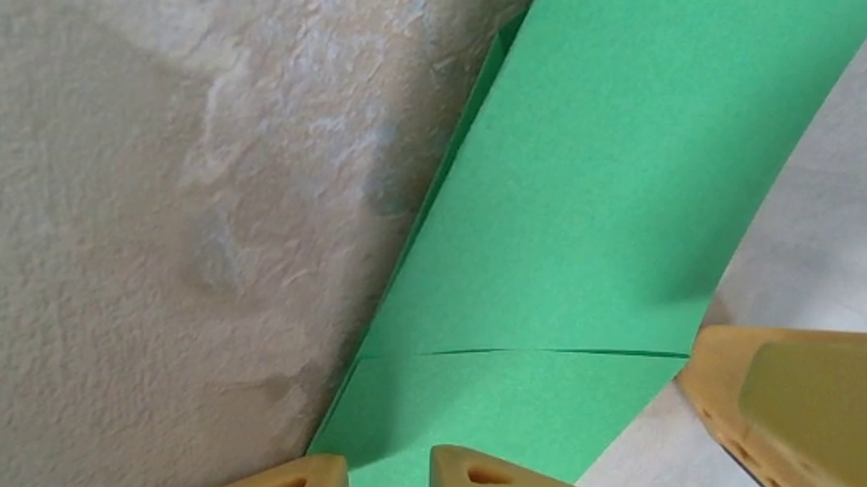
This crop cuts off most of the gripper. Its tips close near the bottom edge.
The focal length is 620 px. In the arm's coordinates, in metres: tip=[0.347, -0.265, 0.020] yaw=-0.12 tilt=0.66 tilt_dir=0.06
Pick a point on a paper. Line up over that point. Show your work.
Paper: pixel (636, 157)
Spot straight below the gripper: (373, 467)
Gap right in the image ~ 0.052 m
Gap up in the image ~ 0.044 m
Image right, in the arm's axes = (cos(yaw), sin(yaw)) = (cos(-0.12), sin(-0.12)) = (0.993, -0.120)
Image up, in the arm's axes = (-sin(yaw), cos(yaw)) = (0.120, 0.993)
Move = gap right * image right + gap up * image up = 0.052 * (0.993, -0.120) + 0.044 * (0.120, 0.993) = (0.057, 0.037) m
New position = tip + move = (0.347, -0.265) + (0.057, 0.037) = (0.404, -0.228) m
Length of the move = sqrt(0.057**2 + 0.037**2) = 0.068 m
Lined up before the move (within 0.02 m)? 0.068 >= 0.02, so no
